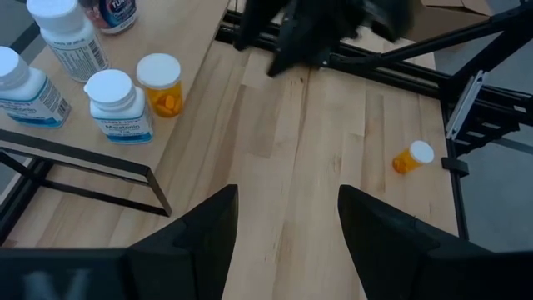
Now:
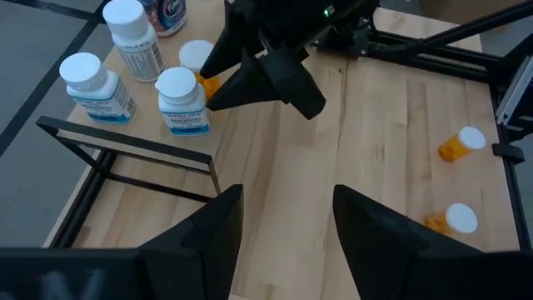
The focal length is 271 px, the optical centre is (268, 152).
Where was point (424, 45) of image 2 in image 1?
[382, 59]
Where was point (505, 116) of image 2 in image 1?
[454, 131]
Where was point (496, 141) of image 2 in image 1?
[445, 155]
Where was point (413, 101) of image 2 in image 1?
[371, 113]
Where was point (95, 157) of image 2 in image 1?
[26, 164]
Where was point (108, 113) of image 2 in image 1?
[33, 116]
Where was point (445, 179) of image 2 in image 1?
[397, 191]
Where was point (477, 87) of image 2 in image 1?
[430, 103]
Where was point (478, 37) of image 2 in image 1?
[432, 55]
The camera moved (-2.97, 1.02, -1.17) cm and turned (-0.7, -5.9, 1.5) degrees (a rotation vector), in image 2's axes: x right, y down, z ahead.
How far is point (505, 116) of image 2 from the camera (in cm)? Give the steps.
Same point in image 1: (454, 131)
Lens distortion: small
Without the rotation = (454, 131) rotated by (0.7, 5.9, -1.5) degrees = (498, 120)
Disparity in x = 498 - 505 = -7 px, too small to triangulate
Depth ≈ 57.7 cm
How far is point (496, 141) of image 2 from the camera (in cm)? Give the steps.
Same point in image 1: (445, 155)
Lens distortion: small
Without the rotation = (445, 155) rotated by (0.7, 5.9, -1.5) degrees = (488, 146)
Disparity in x = 488 - 496 = -8 px, too small to triangulate
Depth ≈ 55.7 cm
